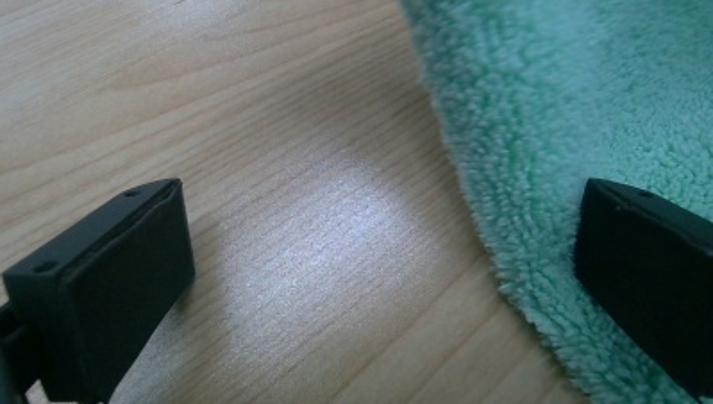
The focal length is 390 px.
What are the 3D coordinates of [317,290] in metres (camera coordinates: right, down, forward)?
(-0.009, 0.021, 0.094)

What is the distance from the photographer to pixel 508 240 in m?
0.086

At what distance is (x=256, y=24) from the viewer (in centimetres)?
12.4

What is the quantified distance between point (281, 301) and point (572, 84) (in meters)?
0.090

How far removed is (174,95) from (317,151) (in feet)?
0.152

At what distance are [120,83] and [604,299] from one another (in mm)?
137

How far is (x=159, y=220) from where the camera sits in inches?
2.89

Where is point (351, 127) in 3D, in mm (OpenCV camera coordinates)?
(-2, -21, 111)

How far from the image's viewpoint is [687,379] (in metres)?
0.061

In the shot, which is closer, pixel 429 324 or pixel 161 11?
pixel 429 324

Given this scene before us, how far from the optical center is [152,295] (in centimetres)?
7.2

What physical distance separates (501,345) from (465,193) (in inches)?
1.47

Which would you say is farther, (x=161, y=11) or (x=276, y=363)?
(x=161, y=11)

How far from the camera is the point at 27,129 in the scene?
0.107 meters

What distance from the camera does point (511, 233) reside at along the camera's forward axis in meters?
0.086

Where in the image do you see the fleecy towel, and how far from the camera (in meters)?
[601,99], 0.099 meters

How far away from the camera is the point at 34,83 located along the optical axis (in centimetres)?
11.3
